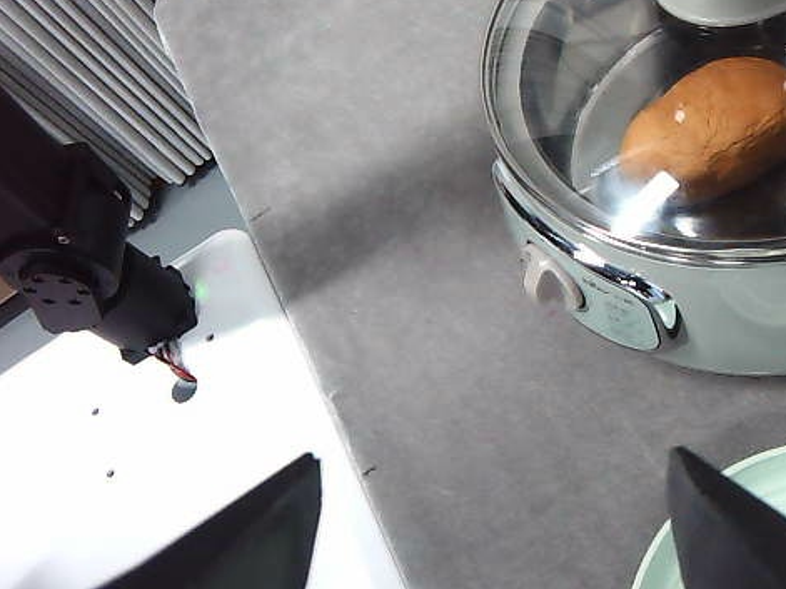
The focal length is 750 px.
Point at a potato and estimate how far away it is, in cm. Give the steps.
Position in the image: (716, 125)
Opposite edges: (679, 80), (747, 185)
Apparent size = √((747 − 679)² + (185 − 80)²) = 125 px
Actual size ≈ 6.0 cm
Distance from the camera = focal length × actual size / apparent size = 750 × 6.0 / 125 = 36.0 cm
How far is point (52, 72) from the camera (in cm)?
135.3
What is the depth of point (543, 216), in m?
0.33
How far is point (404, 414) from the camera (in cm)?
44.4
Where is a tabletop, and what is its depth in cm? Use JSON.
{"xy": [377, 232], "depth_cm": 50.9}
